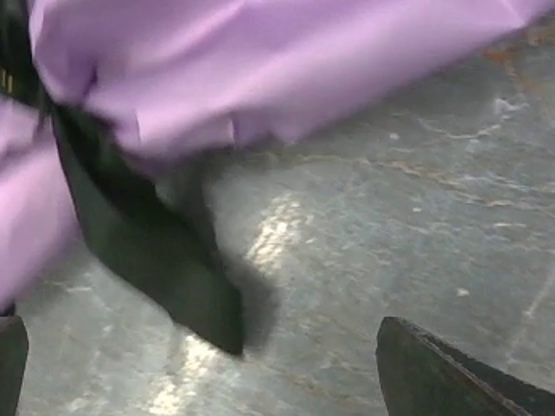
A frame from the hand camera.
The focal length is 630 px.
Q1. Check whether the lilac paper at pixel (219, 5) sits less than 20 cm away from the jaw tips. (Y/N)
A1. Y

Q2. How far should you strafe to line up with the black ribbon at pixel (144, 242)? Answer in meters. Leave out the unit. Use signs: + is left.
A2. +0.019

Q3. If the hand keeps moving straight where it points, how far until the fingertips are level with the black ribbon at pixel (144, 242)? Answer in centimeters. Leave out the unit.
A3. 6.0

